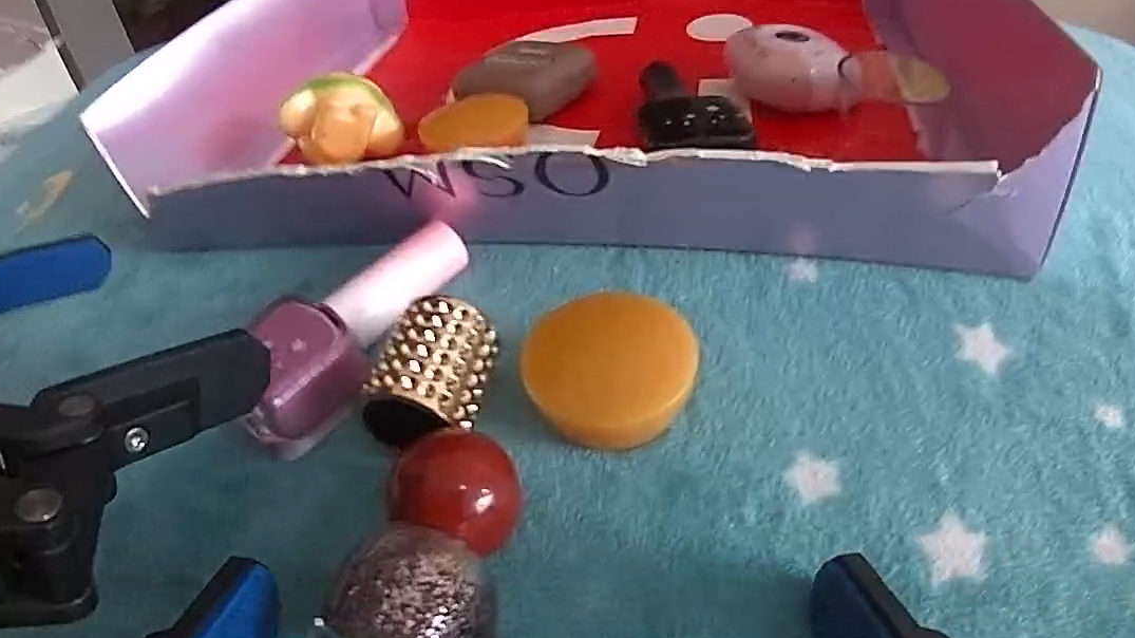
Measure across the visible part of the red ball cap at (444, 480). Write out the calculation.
True span ≈ 2.5 cm
Edges: (395, 461), (521, 511)
Span in pixels = sqrt((521 - 395)^2 + (511 - 461)^2) = 136 px
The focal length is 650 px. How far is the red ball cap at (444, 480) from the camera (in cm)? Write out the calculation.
Distance from the camera = focal length * true span / span in pixels = 650 * 2.5 / 136 = 11.9 cm
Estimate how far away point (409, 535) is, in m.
0.11
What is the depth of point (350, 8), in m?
0.32
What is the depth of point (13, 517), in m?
0.07
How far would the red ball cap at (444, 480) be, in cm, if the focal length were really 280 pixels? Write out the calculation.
Distance from the camera = focal length * true span / span in pixels = 280 * 2.5 / 136 = 5.1 cm
